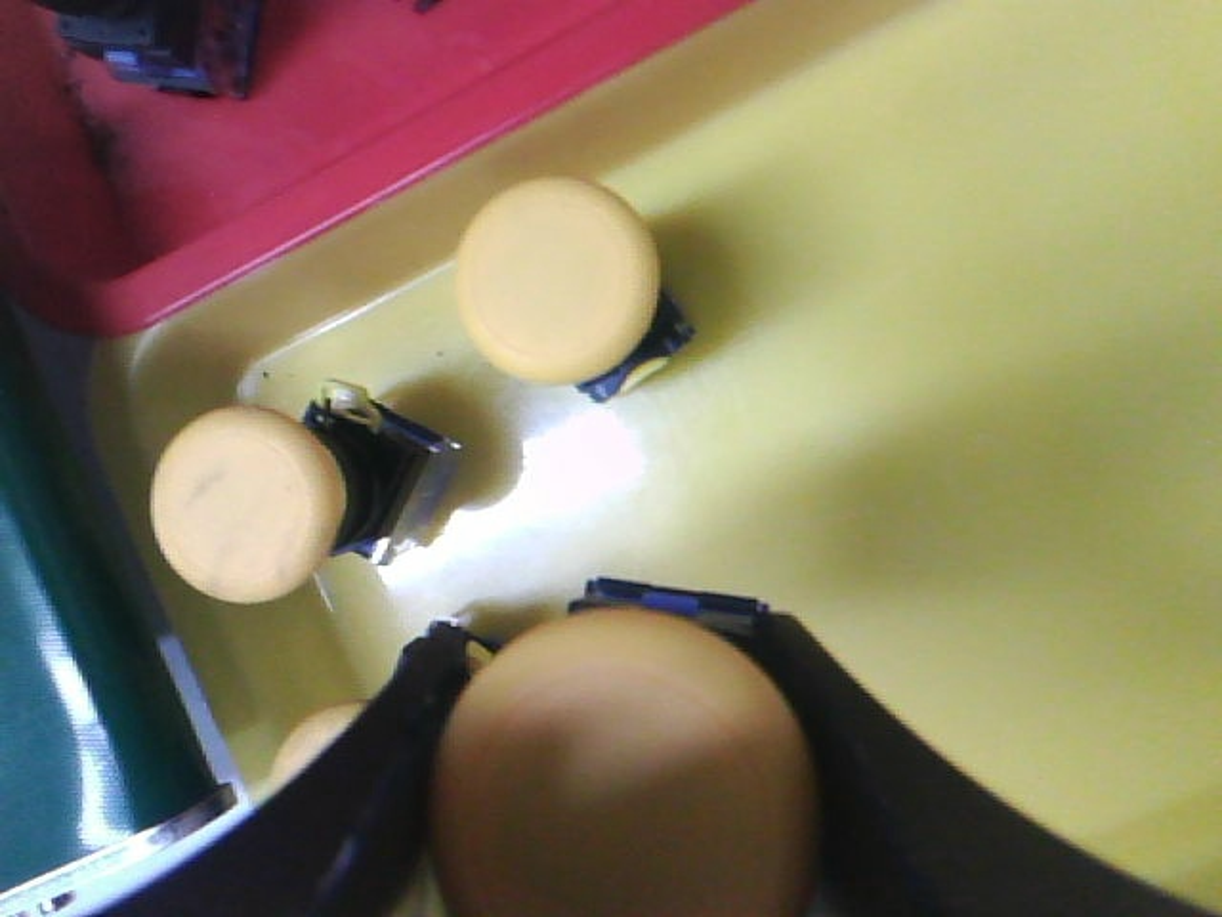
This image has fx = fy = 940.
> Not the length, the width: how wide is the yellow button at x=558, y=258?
I'd say 38 mm.
